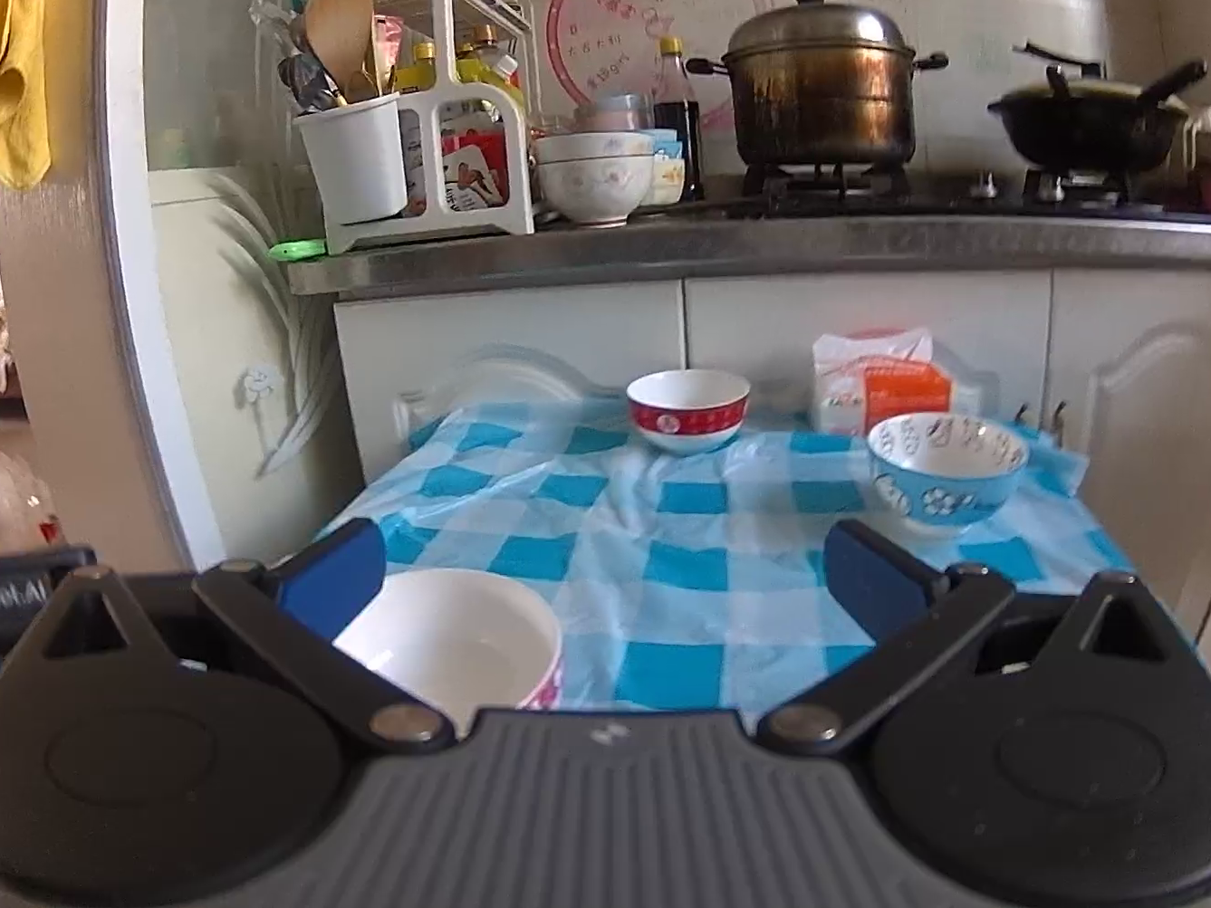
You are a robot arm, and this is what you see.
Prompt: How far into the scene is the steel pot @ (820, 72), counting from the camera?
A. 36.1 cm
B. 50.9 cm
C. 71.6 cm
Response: C

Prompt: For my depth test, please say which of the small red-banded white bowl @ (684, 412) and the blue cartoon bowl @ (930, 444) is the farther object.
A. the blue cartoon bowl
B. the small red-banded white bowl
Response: B

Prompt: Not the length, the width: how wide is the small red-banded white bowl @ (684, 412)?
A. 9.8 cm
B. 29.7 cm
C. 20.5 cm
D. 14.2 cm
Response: A

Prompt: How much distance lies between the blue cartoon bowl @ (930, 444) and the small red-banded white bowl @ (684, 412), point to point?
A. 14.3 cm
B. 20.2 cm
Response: B

